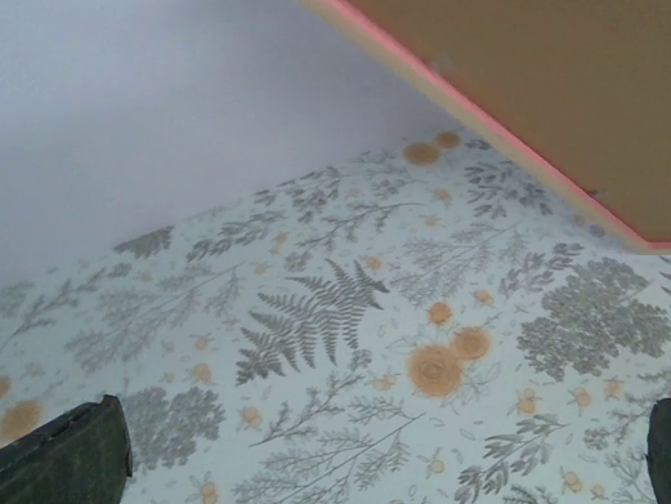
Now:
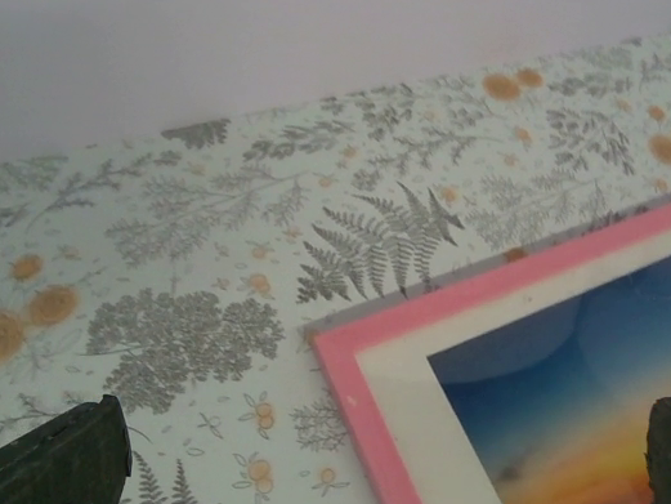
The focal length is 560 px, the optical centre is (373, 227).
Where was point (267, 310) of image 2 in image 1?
[209, 395]
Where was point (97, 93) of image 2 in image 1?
[47, 226]
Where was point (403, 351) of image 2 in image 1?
[335, 417]
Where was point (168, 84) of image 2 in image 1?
[109, 207]
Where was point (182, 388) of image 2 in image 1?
[134, 479]
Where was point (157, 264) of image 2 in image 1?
[111, 368]
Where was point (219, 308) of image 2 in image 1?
[166, 400]
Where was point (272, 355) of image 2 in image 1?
[214, 436]
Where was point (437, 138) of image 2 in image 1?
[362, 211]
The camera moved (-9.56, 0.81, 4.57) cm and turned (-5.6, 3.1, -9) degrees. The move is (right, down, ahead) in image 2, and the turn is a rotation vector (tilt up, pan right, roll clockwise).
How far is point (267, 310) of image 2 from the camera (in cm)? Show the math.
Match in image 1: (209, 395)
Lens distortion: small
Corrected for the turn = (209, 395) rotated by (5.6, -3.1, 9) degrees = (160, 310)
Disparity in x = 160 − 267 = -107 px
Pixels from centre = 160 − 373 = -213 px
Depth = (focal length × move right − pixels from centre × move ahead) ÷ disparity = (560 × (-9.56) − (-213) × 4.57) ÷ (-107) = (-5353.6 − (-973.41)) ÷ (-107) = -4380.19 ÷ (-107) = 40.9 cm
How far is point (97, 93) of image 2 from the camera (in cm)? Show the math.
Match in image 1: (47, 226)
Lens distortion: small
Corrected for the turn = (47, 226) rotated by (5.6, -3.1, 9) degrees = (11, 114)
Disparity in x = 11 − 97 = -86 px
Pixels from centre = 11 − 373 = -362 px
Depth = (focal length × move right − pixels from centre × move ahead) ÷ disparity = (560 × (-9.56) − (-362) × 4.57) ÷ (-86) = (-5353.6 − (-1654.34)) ÷ (-86) = -3699.26 ÷ (-86) = 43.0 cm
